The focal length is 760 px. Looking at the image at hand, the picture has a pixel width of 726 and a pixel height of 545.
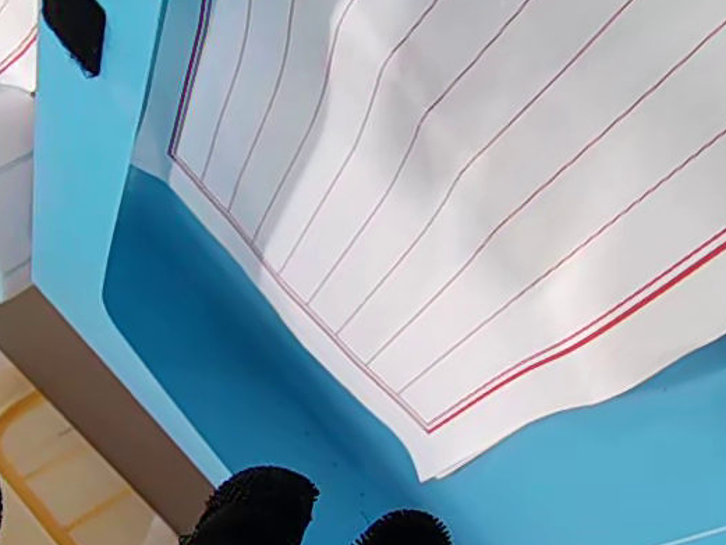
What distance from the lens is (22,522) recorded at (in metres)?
0.493

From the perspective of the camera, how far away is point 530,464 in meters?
0.263

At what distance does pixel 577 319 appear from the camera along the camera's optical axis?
0.717 feet

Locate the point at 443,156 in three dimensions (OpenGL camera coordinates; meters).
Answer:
(0.021, 0.030, -0.221)

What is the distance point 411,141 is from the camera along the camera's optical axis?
0.226 metres

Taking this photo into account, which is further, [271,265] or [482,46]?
[271,265]

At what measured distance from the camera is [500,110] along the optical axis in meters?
0.204

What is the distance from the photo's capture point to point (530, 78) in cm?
19.6

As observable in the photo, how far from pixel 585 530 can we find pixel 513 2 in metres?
0.168

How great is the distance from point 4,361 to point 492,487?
45.5 cm

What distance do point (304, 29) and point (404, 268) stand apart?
77 mm

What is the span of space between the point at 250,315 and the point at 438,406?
3.52 inches

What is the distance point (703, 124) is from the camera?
17.7 cm

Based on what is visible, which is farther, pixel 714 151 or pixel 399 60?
pixel 399 60

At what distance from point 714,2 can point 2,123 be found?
11.06 inches

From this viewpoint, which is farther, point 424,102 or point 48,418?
point 48,418

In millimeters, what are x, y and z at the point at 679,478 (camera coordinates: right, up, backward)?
(89, -60, -227)

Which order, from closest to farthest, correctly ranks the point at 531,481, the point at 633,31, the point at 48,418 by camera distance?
the point at 633,31 → the point at 531,481 → the point at 48,418

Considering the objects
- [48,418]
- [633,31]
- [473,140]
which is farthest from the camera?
[48,418]

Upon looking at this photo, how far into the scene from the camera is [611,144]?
19.1 cm

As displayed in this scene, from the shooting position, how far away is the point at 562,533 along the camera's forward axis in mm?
269

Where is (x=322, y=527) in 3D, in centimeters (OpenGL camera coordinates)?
(-1.6, -10.0, -29.1)

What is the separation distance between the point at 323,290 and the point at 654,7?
5.61 inches
